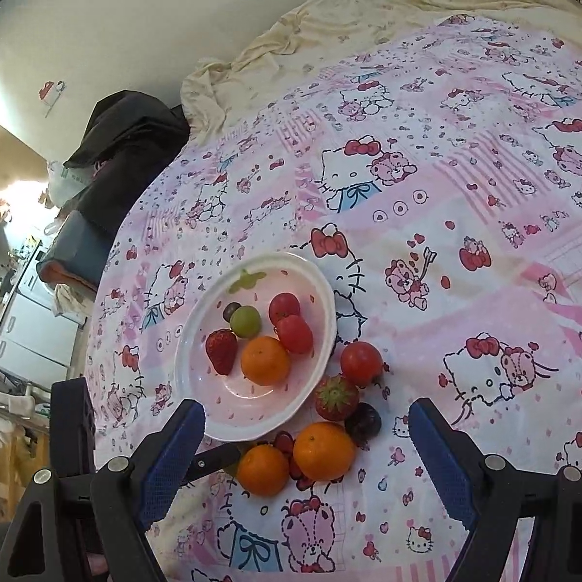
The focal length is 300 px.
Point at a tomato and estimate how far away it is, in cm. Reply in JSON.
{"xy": [360, 360], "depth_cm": 20.7}
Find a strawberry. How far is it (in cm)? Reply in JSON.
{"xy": [222, 342], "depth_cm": 29.9}
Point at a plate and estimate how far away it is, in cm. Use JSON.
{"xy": [241, 410], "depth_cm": 27.8}
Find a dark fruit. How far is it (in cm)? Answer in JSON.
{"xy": [362, 425], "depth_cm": 19.8}
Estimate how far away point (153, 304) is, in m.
0.414
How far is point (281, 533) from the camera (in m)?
0.186
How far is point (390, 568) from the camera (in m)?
0.133
